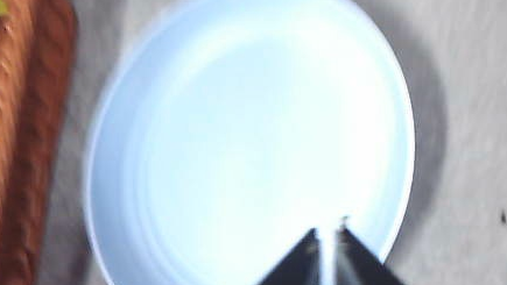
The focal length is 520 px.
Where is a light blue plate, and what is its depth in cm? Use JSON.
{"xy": [253, 125], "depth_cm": 29.9}
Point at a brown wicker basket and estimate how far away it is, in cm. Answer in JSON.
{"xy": [12, 92], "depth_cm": 30.1}
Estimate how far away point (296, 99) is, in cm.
29.0
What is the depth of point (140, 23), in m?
0.352
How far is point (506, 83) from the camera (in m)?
0.246
